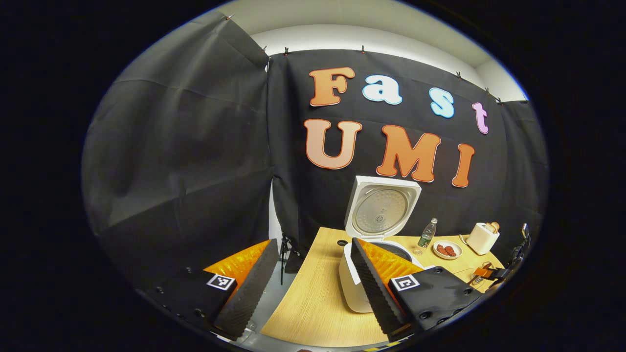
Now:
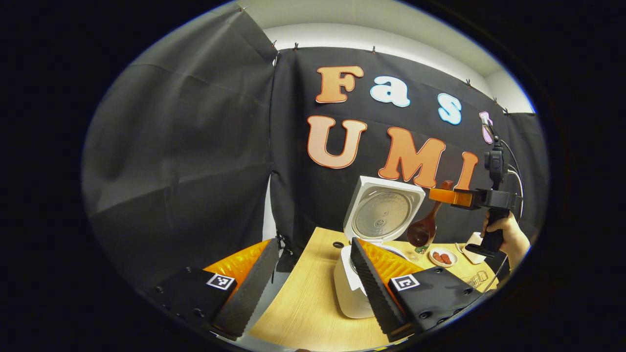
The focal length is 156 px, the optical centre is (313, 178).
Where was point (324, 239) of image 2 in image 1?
[329, 238]
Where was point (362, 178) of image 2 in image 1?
[358, 177]
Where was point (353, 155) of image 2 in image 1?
[350, 155]
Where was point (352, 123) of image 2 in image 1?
[347, 124]
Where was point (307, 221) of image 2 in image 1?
[311, 222]
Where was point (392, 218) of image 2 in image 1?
[391, 214]
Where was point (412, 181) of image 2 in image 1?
[410, 176]
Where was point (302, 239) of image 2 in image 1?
[307, 240]
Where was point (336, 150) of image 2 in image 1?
[333, 152]
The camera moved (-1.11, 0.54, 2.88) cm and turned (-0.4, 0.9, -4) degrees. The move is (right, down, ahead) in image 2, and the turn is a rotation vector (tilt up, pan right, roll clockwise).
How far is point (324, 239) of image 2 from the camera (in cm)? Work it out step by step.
In image 1: (329, 238)
Lens distortion: too large to triangulate
Depth ≈ 74.8 cm
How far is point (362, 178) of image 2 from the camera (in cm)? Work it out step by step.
In image 1: (358, 177)
Lens distortion: small
With the camera's turn undone = (358, 177) rotated by (0.4, -0.9, 4) degrees = (355, 179)
Shift in x = 355 - 362 = -7 px, too small to triangulate
Depth ≈ 41.4 cm
